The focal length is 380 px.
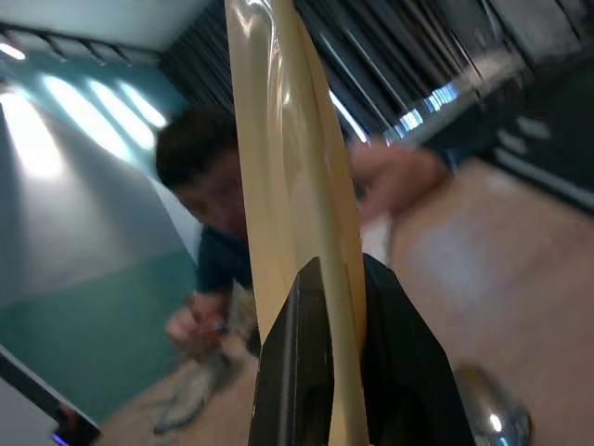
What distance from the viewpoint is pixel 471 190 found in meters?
0.548

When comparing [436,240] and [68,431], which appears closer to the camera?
[436,240]

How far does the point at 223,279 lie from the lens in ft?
2.920

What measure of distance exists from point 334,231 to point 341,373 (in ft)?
0.085

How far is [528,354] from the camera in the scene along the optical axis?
273mm

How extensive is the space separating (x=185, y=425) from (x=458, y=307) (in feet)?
1.605

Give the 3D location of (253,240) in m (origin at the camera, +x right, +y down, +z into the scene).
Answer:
(-0.024, 0.012, 0.217)

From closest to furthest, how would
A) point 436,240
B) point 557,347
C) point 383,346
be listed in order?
1. point 383,346
2. point 557,347
3. point 436,240

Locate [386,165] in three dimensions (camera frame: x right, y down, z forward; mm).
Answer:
(160, -94, 666)

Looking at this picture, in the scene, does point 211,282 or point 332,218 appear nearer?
point 332,218

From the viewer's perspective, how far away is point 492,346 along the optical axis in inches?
11.84

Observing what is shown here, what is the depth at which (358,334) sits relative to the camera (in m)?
0.072

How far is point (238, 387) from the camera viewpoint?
0.585 metres

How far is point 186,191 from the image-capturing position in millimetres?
666

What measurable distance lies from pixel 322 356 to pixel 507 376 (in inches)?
10.54

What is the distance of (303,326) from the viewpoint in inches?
2.72

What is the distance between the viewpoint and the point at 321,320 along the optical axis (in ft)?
0.232

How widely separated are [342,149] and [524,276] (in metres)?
0.318

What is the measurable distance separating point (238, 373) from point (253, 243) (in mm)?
485

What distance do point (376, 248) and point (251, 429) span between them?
519 mm

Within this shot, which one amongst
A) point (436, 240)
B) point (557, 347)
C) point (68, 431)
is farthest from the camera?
point (68, 431)

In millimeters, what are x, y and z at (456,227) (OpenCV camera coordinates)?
(210, 10, 492)

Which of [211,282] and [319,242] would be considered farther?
[211,282]
